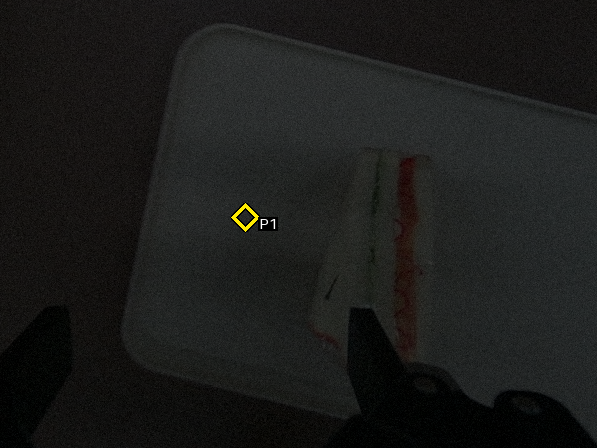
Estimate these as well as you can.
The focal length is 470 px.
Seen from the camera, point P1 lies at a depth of 344 mm.
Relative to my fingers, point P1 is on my right.
